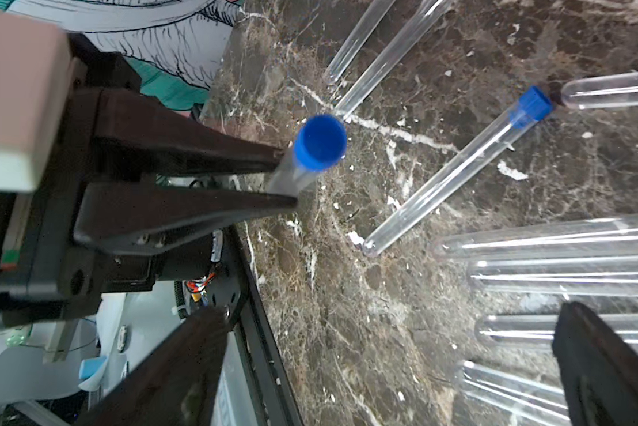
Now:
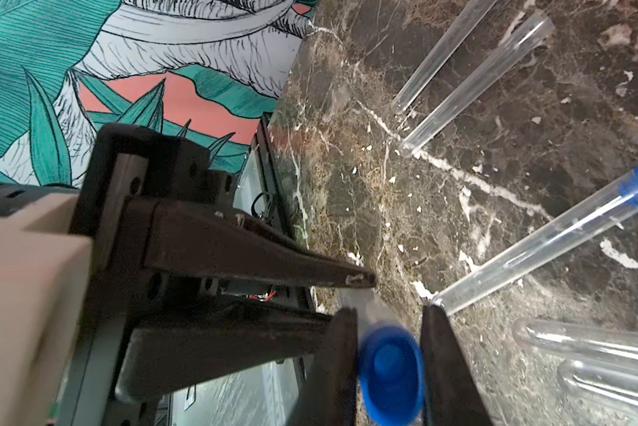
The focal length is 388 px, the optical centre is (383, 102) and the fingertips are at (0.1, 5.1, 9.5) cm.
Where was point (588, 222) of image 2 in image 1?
[487, 149]
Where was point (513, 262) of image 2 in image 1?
[430, 195]
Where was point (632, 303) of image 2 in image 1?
[521, 207]
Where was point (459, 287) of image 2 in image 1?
[386, 226]
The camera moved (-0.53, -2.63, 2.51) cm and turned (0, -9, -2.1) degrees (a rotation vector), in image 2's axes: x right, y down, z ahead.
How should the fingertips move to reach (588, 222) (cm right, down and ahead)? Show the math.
In image 1: (487, 149)
Lens distortion: small
With the camera's turn undone = (487, 149) rotated by (0, 9, 2.1) degrees = (554, 157)
Shift in y = 157 - 222 = -65 px
Pixels from centre = 157 - 102 = 55 px
Depth = (focal length × move down - pixels from centre × move ahead) / shift = (388 × (-2.63) - 55 × 2.51) / (-65) = (-1020.44 - 138.05) / (-65) = -1158.49 / (-65) = 17.8 cm
Right of the camera ≈ 9.4 cm
Down from the camera ≈ 5.1 cm
From the fingertips = (right, down, depth) - fingertips = (9.4, 5.1, 17.8) - (0.1, 5.1, 9.5) = (9.3, 0.0, 8.3) cm
Between the fingers? no
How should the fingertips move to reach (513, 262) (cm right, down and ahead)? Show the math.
In image 1: (430, 195)
Lens distortion: small
With the camera's turn undone = (430, 195) rotated by (0, 9, 2.1) degrees = (490, 201)
Shift in y = 201 - 262 = -61 px
Pixels from centre = 201 - 102 = 99 px
Depth = (focal length × move down - pixels from centre × move ahead) / shift = (388 × (-2.63) - 99 × 2.51) / (-61) = (-1020.44 - 248.49) / (-61) = -1268.93 / (-61) = 20.8 cm
Right of the camera ≈ 7.0 cm
Down from the camera ≈ 8.0 cm
From the fingertips = (right, down, depth) - fingertips = (7.0, 8.0, 20.8) - (0.1, 5.1, 9.5) = (6.9, 2.9, 11.3) cm
Between the fingers? no
